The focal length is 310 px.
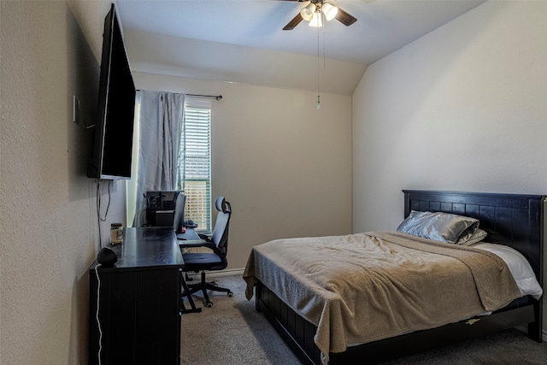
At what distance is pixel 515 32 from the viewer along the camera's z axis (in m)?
2.68

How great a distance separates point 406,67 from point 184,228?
3.33 metres

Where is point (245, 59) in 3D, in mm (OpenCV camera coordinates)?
(-361, -1601, 4012)

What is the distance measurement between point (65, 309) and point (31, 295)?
358 millimetres

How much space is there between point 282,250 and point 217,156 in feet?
6.42

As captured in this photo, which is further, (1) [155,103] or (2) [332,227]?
(2) [332,227]

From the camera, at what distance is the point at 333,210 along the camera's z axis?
482 centimetres

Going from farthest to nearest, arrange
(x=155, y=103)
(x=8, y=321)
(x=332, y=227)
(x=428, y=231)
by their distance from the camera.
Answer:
(x=332, y=227) → (x=155, y=103) → (x=428, y=231) → (x=8, y=321)

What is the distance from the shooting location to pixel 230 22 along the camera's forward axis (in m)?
3.25

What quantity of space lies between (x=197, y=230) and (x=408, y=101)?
3164mm

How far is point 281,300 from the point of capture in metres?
2.39

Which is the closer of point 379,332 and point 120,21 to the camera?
point 379,332

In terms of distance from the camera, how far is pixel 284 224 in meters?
4.53

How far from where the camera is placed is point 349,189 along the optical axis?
4906 millimetres

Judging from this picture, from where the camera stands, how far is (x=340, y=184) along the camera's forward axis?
4859mm

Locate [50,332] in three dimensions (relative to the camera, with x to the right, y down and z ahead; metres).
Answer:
(-0.77, 0.52, 1.07)

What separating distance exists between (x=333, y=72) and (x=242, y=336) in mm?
3620

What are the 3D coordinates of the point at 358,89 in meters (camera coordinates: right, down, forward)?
(1.31, -1.43, 4.74)

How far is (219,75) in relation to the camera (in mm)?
4137

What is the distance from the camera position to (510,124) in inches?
107

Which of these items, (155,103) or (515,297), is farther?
(155,103)

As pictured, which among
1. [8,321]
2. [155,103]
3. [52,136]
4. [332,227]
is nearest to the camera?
[8,321]

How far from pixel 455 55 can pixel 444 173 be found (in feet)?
4.09
